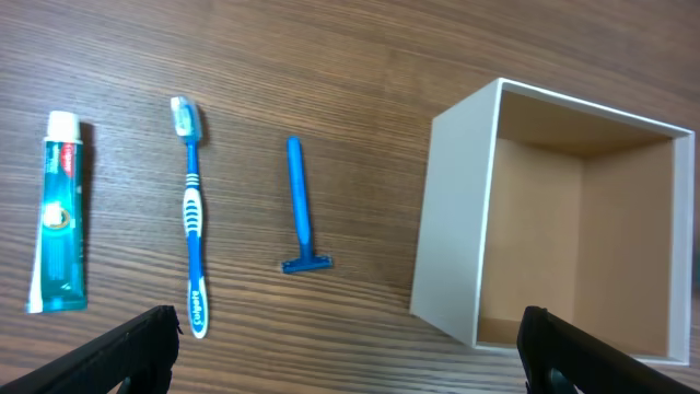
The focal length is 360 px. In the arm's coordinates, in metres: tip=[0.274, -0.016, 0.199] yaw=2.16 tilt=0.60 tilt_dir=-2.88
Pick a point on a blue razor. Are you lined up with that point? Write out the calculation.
Blue razor: at (310, 262)
Where the gripper would land, going straight down: (294, 263)
Error right in the image ~ 0.013 m
Error up in the image ~ 0.001 m
Image right, in the arm's axes = (cos(yaw), sin(yaw)) = (cos(2.16), sin(2.16)) = (-0.556, 0.831)
Image up, in the arm's axes = (-sin(yaw), cos(yaw)) = (-0.831, -0.556)
Move = error right * image right + error up * image up = 0.013 * (-0.556, 0.831) + 0.001 * (-0.831, -0.556) = (-0.008, 0.010) m
New position = tip + move = (0.274, -0.016) + (-0.008, 0.010) = (0.266, -0.006) m
Distance to move = sqrt((-0.008)**2 + 0.010**2) = 0.013 m
Lined up (within 0.02 m)? 0.013 < 0.02, so yes
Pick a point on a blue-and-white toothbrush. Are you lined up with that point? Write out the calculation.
Blue-and-white toothbrush: at (183, 107)
Where the gripper would land, going straight down: (294, 263)
Error right in the image ~ -0.090 m
Error up in the image ~ 0.120 m
Image right, in the arm's axes = (cos(yaw), sin(yaw)) = (cos(2.16), sin(2.16)) = (-0.556, 0.831)
Image up, in the arm's axes = (-sin(yaw), cos(yaw)) = (-0.831, -0.556)
Move = error right * image right + error up * image up = -0.090 * (-0.556, 0.831) + 0.120 * (-0.831, -0.556) = (-0.050, -0.142) m
New position = tip + move = (0.274, -0.016) + (-0.050, -0.142) = (0.224, -0.158) m
Distance to move = sqrt((-0.050)**2 + (-0.142)**2) = 0.151 m
Lined up (within 0.02 m)? 0.151 >= 0.02, so no
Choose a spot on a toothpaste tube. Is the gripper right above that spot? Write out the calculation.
Toothpaste tube: at (57, 288)
Where the gripper would land, going straight down: (294, 263)
Error right in the image ~ -0.169 m
Error up in the image ~ -0.018 m
Image right, in the arm's axes = (cos(yaw), sin(yaw)) = (cos(2.16), sin(2.16)) = (-0.556, 0.831)
Image up, in the arm's axes = (-sin(yaw), cos(yaw)) = (-0.831, -0.556)
Move = error right * image right + error up * image up = -0.169 * (-0.556, 0.831) + (-0.018) * (-0.831, -0.556) = (0.109, -0.130) m
New position = tip + move = (0.274, -0.016) + (0.109, -0.130) = (0.383, -0.146) m
Distance to move = sqrt(0.109**2 + (-0.130)**2) = 0.170 m
Lined up (within 0.02 m)? 0.170 >= 0.02, so no
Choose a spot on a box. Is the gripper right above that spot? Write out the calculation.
Box: at (558, 217)
Where the gripper would land, going straight down: (294, 263)
Error right in the image ~ 0.274 m
Error up in the image ~ 0.046 m
Image right, in the arm's axes = (cos(yaw), sin(yaw)) = (cos(2.16), sin(2.16)) = (-0.556, 0.831)
Image up, in the arm's axes = (-sin(yaw), cos(yaw)) = (-0.831, -0.556)
Move = error right * image right + error up * image up = 0.274 * (-0.556, 0.831) + 0.046 * (-0.831, -0.556) = (-0.191, 0.202) m
New position = tip + move = (0.274, -0.016) + (-0.191, 0.202) = (0.083, 0.186) m
Distance to move = sqrt((-0.191)**2 + 0.202**2) = 0.278 m
Lined up (within 0.02 m)? 0.278 >= 0.02, so no
